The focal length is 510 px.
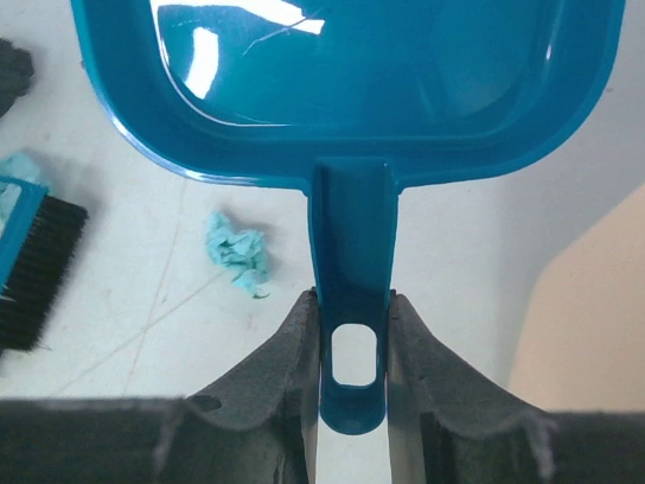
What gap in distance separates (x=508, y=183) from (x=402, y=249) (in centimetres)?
9.6

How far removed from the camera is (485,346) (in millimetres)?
340

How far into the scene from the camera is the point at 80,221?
0.37m

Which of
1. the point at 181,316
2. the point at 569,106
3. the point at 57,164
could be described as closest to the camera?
the point at 569,106

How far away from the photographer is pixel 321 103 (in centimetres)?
12.9

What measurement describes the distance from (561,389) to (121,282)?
0.939 feet

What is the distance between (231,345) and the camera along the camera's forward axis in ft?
1.14

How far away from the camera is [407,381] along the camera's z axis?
3.70 inches

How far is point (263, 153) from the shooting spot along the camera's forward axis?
0.13 meters

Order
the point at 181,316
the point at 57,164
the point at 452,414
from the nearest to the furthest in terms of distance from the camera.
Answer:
the point at 452,414, the point at 181,316, the point at 57,164

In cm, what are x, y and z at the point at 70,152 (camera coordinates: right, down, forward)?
(-18.6, -6.6, 39.3)

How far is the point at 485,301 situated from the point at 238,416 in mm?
306

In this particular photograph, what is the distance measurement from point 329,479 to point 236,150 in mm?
261

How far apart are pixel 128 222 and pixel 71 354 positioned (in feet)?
0.32

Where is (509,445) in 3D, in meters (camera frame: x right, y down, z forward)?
(0.015, 0.016, 0.040)

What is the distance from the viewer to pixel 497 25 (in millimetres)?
120

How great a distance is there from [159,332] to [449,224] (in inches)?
8.48

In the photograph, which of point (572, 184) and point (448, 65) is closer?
point (448, 65)

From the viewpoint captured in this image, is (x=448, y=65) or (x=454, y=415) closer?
(x=454, y=415)

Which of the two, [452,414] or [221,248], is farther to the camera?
[221,248]

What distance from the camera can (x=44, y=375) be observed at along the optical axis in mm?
347

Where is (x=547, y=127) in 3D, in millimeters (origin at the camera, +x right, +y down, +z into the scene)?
(52, -26, 113)

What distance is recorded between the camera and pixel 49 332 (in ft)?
1.17
